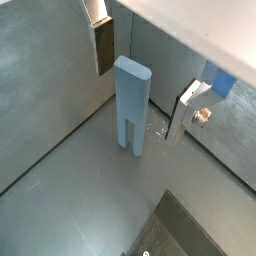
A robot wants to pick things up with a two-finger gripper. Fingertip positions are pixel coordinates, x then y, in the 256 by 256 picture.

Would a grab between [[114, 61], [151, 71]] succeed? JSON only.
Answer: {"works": false, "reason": "misses"}

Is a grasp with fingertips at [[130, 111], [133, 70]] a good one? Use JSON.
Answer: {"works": true}

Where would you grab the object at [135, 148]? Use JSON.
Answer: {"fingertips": [[112, 81], [154, 95]]}

